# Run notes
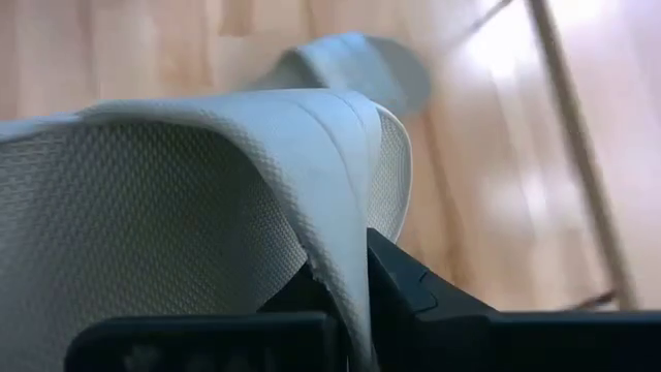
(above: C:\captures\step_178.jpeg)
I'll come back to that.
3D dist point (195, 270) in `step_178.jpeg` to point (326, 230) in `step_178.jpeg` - 2.9 in
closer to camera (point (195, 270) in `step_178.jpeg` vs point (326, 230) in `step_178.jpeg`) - point (326, 230) in `step_178.jpeg`
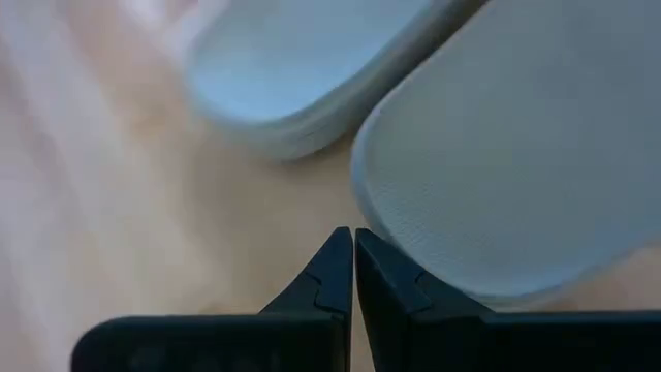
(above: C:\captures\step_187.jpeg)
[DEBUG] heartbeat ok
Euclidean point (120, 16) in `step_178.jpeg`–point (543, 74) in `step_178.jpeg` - 18.9 in
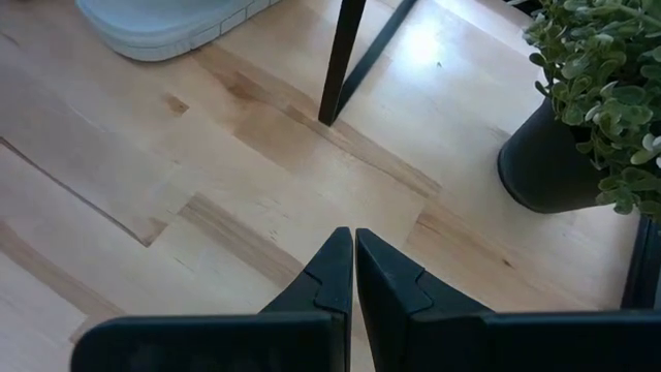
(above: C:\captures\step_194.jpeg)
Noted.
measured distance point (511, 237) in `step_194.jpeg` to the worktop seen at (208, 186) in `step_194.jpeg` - 8.2 in
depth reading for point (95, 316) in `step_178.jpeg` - 4.5 in
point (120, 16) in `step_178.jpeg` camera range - 10.6 in
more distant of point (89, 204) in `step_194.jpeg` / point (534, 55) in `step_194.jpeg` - point (89, 204) in `step_194.jpeg`
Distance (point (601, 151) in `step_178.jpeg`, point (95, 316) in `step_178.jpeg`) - 22.1 in
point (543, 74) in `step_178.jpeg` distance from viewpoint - 17.1 in
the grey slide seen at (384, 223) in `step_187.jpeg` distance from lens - 4.0 in
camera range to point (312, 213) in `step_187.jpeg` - 5.3 in
